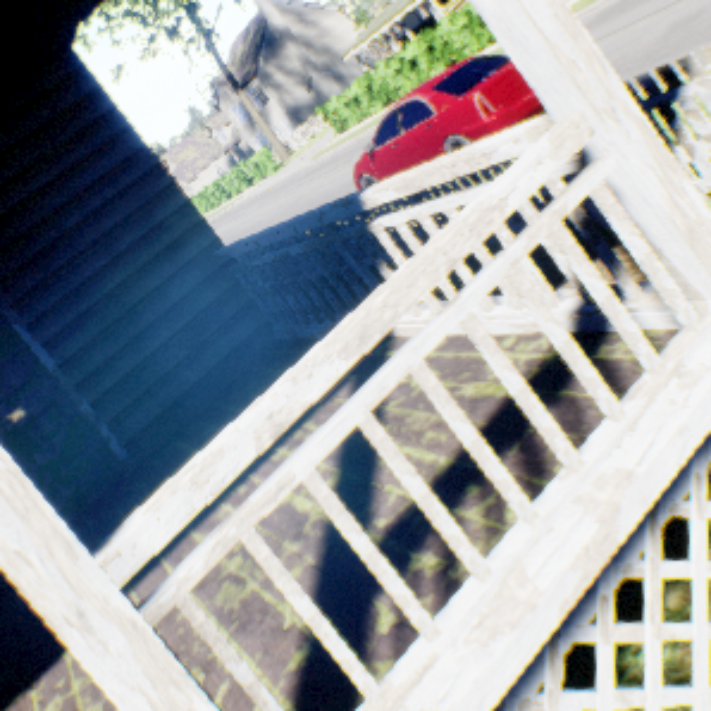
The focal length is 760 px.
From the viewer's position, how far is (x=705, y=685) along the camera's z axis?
10.5ft

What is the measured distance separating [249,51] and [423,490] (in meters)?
67.5

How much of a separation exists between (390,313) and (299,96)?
63.9 metres

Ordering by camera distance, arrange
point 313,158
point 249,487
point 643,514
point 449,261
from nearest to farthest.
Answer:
1. point 449,261
2. point 643,514
3. point 249,487
4. point 313,158

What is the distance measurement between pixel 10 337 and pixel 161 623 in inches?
137

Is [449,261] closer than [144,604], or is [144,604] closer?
[144,604]

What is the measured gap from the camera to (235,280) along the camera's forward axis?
24.5ft

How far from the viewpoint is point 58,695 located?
4.25 m

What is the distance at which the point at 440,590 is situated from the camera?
309 cm

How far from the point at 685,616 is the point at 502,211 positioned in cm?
206

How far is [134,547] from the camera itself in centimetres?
221

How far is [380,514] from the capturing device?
12.4 feet

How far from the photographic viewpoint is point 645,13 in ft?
50.5

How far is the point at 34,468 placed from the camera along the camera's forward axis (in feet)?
21.9

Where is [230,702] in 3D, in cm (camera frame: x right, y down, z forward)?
(-54, 137, 330)

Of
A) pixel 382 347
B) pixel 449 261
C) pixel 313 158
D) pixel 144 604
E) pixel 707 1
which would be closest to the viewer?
pixel 144 604

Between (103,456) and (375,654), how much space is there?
4604 mm

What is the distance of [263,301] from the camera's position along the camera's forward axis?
761cm

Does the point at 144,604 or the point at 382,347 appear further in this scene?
the point at 382,347

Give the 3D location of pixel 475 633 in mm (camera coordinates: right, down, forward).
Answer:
(348, 848, 2674)

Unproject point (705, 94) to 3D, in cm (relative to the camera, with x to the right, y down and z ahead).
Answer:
(255, -199, 594)

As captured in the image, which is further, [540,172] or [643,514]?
[643,514]

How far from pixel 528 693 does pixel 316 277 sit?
3737mm
